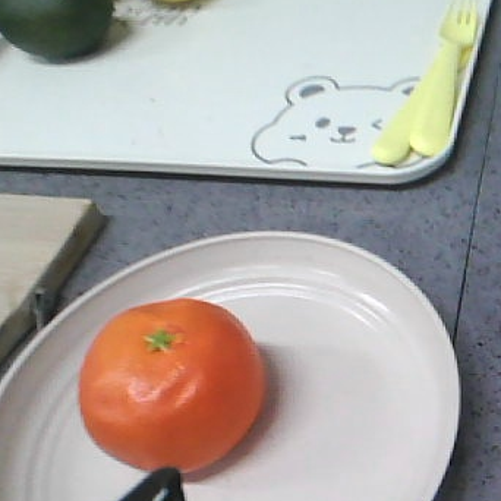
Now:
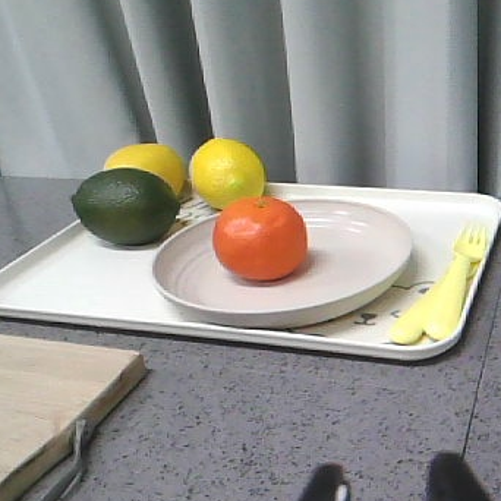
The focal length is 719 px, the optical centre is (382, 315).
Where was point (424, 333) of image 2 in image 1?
[411, 148]
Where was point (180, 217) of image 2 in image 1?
[118, 15]
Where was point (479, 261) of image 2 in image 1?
[471, 46]
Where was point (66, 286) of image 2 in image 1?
[1, 119]
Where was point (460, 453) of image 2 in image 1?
[458, 293]
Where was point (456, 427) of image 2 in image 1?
[452, 261]
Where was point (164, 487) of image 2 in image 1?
hidden
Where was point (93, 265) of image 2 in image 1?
[26, 89]
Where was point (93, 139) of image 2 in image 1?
out of view
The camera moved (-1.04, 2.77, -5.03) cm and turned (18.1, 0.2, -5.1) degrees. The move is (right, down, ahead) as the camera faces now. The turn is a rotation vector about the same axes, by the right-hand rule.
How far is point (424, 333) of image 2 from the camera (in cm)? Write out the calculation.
In image 1: (411, 148)
Lens distortion: small
Corrected for the turn = (411, 148) rotated by (-18.1, -0.2, 5.1) degrees = (412, 381)
Parallax in y = 381 − 333 = 48 px
Pixels from centre = 381 − 315 = 66 px
Depth = (focal length × move down − pixels from centre × move ahead) / parallax = (719 × 2.77 − 66 × (-5.03)) / 48 = (1991.63 − (-331.98)) / 48 = 2323.61 / 48 = 48.4 cm
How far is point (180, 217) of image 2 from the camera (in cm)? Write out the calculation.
In image 1: (118, 15)
Lens distortion: small
Corrected for the turn = (118, 15) rotated by (-18.1, -0.2, 5.1) degrees = (152, 237)
Parallax in x = 152 − 180 = -28 px
Pixels from centre = 152 − 382 = -230 px
Depth = (focal length × move right − pixels from centre × move ahead) / parallax = (719 × (-1.04) − (-230) × (-5.03)) / (-28) = (-747.76 − 1156.9) / (-28) = -1904.66 / (-28) = 68.0 cm
